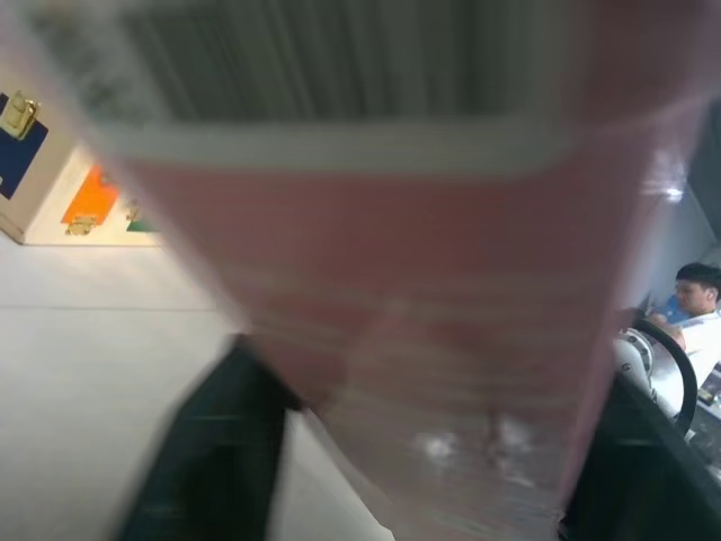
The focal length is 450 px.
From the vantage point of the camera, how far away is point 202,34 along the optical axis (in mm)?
41

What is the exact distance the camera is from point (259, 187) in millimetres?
55

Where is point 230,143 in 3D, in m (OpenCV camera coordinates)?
(-0.014, -0.014, 0.048)

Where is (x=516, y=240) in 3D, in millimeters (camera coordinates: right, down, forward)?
(18, -4, 50)

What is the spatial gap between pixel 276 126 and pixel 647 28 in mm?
35

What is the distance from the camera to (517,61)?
42mm

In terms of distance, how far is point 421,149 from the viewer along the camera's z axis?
0.05 m

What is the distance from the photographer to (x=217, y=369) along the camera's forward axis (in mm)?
74

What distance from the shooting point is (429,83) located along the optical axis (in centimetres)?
4.4

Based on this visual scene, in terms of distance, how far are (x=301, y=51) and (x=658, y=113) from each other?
3.5cm

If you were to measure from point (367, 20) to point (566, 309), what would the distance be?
42 mm

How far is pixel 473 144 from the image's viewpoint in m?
0.04

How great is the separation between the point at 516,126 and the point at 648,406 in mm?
52

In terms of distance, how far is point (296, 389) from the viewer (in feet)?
0.24

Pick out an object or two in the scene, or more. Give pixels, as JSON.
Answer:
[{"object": "person", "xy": [693, 298]}]
